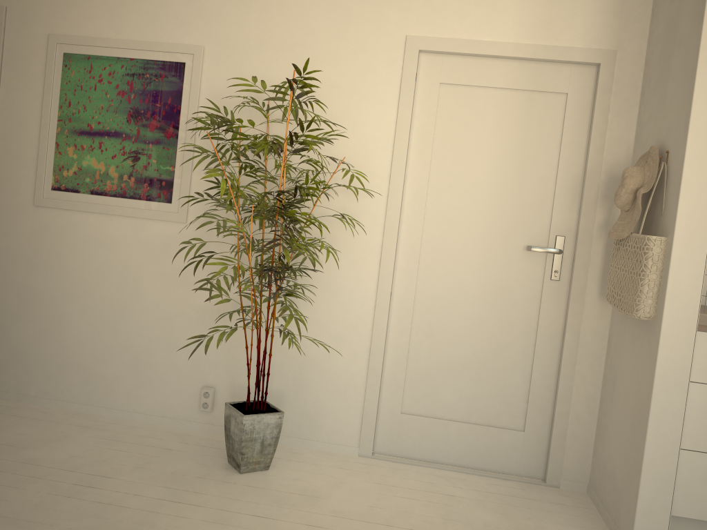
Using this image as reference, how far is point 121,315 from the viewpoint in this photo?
3121mm

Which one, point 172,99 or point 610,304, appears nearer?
point 610,304

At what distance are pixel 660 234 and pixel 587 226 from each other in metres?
0.50

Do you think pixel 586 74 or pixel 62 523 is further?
pixel 586 74

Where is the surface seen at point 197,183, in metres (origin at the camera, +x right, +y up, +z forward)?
(-0.78, 0.38, 3.05)

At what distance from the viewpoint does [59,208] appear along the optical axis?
10.3 feet

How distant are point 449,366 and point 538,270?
62 cm

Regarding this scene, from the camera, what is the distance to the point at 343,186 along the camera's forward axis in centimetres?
267

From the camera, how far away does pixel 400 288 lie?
9.72 feet

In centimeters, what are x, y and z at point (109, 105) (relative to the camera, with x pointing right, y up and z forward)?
(-123, 78, 308)

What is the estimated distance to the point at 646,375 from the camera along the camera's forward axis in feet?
7.53

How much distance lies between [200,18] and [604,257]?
88.6 inches

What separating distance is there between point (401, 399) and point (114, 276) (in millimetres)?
1573

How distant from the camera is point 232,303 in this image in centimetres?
304

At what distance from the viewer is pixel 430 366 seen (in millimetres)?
2966

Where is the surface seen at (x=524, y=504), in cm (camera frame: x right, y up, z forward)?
(73, -105, 263)

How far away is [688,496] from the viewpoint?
2264 millimetres

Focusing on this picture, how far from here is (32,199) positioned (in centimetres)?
316

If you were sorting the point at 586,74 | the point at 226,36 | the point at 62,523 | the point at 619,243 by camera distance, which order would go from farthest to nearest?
the point at 226,36, the point at 586,74, the point at 619,243, the point at 62,523

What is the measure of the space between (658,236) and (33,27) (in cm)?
311

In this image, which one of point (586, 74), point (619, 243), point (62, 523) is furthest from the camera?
point (586, 74)

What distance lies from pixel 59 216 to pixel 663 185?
2.82 metres

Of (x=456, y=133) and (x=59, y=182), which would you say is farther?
(x=59, y=182)
